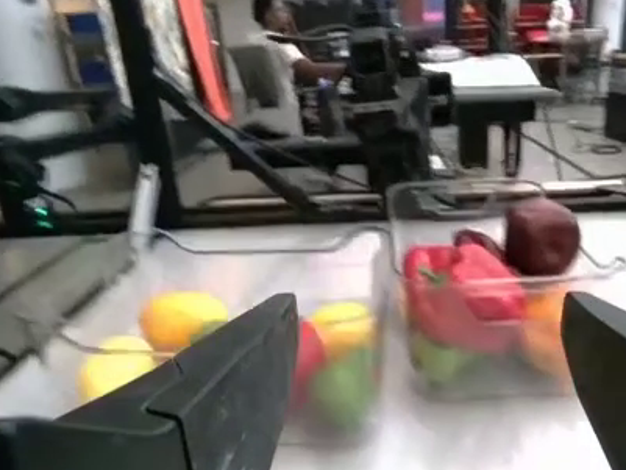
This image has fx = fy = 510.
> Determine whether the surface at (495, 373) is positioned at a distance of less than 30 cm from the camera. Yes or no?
No
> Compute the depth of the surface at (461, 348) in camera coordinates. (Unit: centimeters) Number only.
36.8
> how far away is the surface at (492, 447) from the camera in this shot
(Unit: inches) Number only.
13.1
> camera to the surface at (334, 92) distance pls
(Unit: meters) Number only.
0.589
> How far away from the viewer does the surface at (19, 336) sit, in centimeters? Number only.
54.9
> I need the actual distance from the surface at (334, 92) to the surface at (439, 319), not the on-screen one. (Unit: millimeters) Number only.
327
